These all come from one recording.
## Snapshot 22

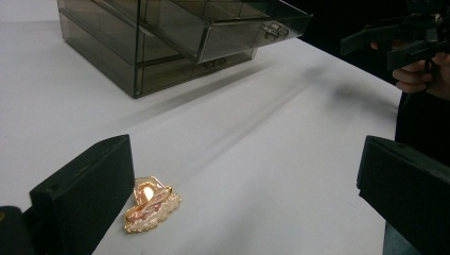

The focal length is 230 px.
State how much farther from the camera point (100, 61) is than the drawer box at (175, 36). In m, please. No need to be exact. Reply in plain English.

The depth gap between the drawer box at (175, 36) and the farther point (100, 61) is 0.07m.

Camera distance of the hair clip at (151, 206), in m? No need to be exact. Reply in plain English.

Judging by eye, the hair clip at (151, 206) is 0.15m from the camera.

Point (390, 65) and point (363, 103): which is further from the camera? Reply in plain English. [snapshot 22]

Of the two, point (390, 65) and point (363, 103), the farther is point (363, 103).

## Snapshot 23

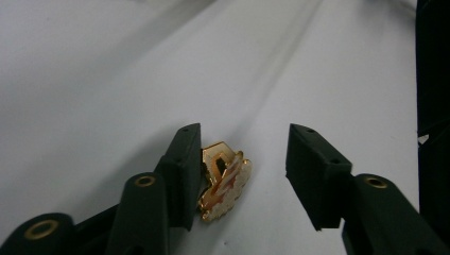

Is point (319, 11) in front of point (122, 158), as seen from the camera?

Nope

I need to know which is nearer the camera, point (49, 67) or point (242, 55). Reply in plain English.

Measured from the camera, the closer of point (49, 67) and point (242, 55) is point (49, 67).

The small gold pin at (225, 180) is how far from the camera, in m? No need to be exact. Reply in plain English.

The distance from the camera to the small gold pin at (225, 180) is 0.11m.

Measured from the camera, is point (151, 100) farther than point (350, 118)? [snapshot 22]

Nope

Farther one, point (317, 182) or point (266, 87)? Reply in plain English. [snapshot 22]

Between point (317, 182) and point (266, 87), the one lying at greater depth is point (266, 87).

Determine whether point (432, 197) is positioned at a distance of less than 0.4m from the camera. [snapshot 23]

Yep

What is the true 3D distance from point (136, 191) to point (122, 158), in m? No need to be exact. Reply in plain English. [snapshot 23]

The Euclidean distance from point (136, 191) to point (122, 158) measures 0.05m.

